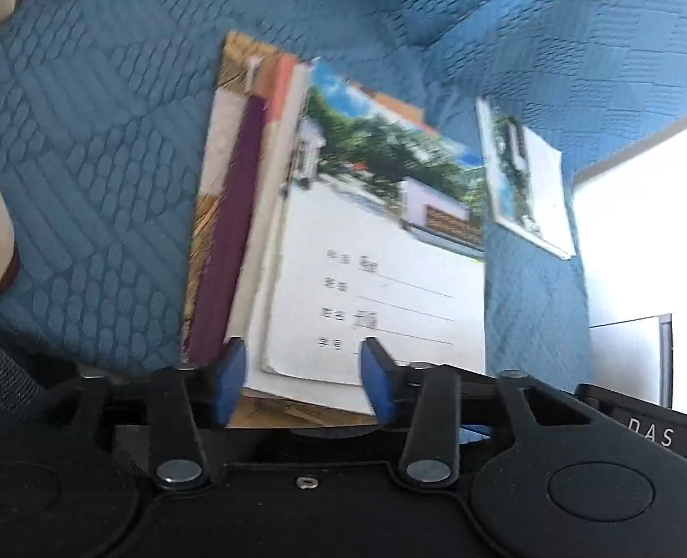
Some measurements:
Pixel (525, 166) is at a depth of 19.8 in.
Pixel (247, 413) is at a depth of 8.5 in.
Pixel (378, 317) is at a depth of 9.3 in.
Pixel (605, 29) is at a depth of 13.2 in.
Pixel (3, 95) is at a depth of 6.2 in.
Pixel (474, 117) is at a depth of 18.0 in.
